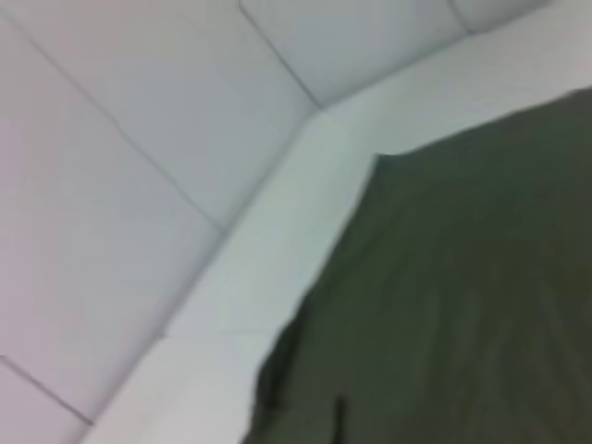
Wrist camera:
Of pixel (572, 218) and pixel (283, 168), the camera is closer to pixel (572, 218).
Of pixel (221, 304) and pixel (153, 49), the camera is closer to pixel (221, 304).
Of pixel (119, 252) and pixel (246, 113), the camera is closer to pixel (119, 252).
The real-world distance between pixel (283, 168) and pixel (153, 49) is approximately 310 millimetres.
